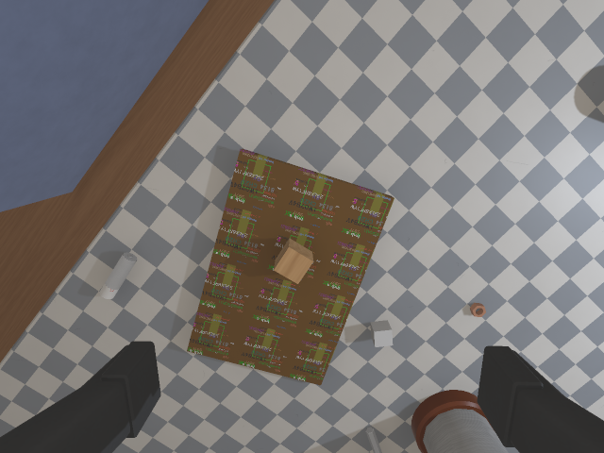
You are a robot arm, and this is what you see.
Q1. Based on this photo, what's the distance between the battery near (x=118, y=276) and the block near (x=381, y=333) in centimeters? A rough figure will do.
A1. 27 cm

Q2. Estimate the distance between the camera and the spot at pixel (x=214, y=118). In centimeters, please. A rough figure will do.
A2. 31 cm

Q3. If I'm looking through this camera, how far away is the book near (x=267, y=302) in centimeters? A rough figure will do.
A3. 35 cm

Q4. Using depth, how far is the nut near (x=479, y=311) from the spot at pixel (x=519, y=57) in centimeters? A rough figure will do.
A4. 25 cm

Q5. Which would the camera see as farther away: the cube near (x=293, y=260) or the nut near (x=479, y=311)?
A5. The nut

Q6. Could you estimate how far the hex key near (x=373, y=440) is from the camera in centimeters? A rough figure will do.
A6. 40 cm

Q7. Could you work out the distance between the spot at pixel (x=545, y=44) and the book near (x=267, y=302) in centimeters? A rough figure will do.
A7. 34 cm

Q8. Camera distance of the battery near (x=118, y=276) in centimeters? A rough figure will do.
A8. 34 cm

